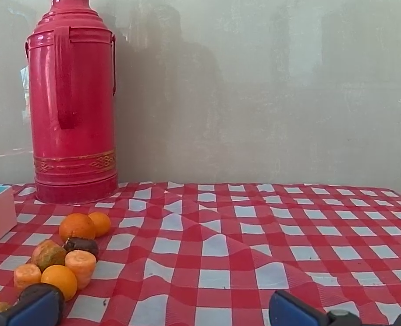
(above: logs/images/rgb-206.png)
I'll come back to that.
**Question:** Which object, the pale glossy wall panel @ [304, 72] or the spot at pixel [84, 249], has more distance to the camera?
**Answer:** pale glossy wall panel @ [304, 72]

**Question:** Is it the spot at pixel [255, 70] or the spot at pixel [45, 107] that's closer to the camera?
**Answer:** spot at pixel [45, 107]

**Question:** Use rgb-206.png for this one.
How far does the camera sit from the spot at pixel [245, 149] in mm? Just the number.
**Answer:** 649

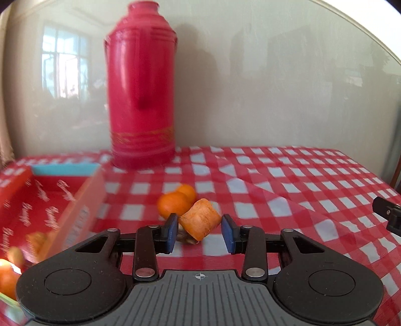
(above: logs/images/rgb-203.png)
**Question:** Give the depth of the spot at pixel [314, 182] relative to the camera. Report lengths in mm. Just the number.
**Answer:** 345

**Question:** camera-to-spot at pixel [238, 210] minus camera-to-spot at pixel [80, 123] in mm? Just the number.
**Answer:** -184

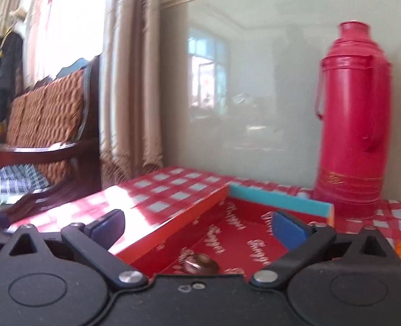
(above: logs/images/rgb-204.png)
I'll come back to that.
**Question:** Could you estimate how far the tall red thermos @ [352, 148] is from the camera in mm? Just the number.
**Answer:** 328

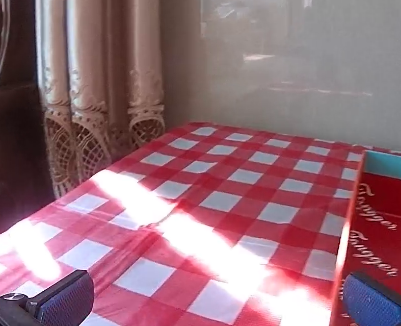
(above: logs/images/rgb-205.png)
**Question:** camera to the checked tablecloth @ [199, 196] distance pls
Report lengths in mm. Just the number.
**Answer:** 368

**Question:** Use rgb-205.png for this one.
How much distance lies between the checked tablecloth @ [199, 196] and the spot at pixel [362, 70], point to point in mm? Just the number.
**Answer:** 331

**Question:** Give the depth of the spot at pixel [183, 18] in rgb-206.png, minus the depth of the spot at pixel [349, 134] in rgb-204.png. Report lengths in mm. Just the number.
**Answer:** 272

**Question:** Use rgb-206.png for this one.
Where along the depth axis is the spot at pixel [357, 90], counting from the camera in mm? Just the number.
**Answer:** 627

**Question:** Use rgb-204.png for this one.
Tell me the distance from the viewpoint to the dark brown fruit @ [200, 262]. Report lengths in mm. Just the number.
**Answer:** 231

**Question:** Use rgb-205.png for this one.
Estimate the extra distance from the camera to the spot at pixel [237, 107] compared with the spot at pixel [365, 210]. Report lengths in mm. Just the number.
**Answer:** 297

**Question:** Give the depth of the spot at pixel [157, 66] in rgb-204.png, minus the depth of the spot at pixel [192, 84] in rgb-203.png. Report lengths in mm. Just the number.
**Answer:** 194

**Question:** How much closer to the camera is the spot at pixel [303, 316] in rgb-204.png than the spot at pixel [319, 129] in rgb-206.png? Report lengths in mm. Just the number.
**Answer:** 603

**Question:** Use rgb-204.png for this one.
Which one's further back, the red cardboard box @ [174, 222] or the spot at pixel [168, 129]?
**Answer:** spot at pixel [168, 129]

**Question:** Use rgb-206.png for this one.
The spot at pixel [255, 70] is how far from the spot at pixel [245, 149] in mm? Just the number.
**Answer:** 158

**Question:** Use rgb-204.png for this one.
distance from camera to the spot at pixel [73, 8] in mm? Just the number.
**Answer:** 1148

